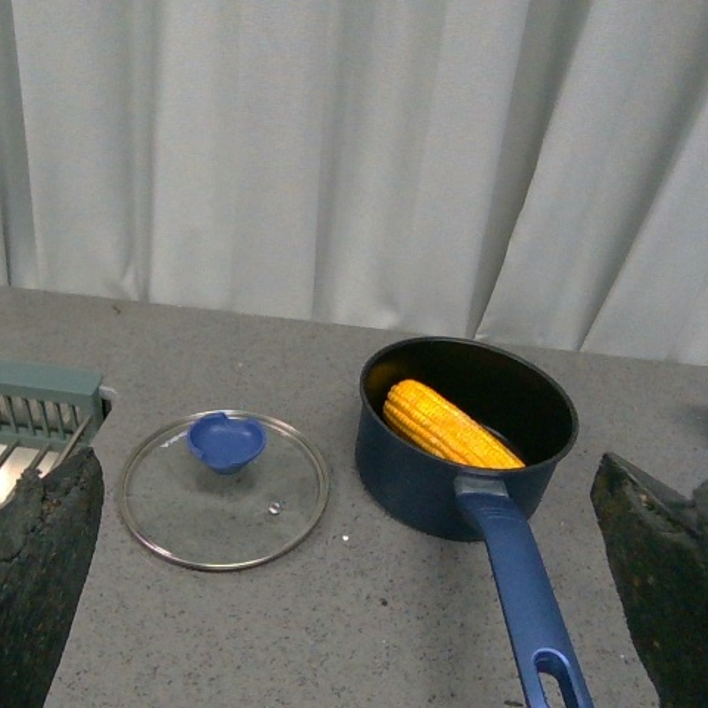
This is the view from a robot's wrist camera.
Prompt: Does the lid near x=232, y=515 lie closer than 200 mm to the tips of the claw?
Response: Nope

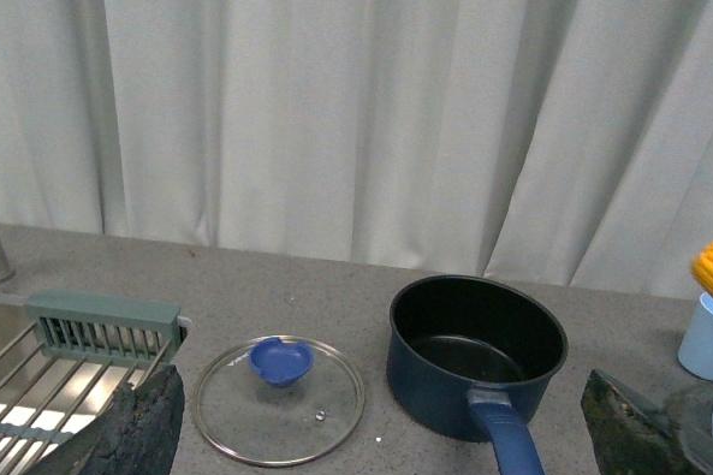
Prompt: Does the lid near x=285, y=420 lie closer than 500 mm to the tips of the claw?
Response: Yep

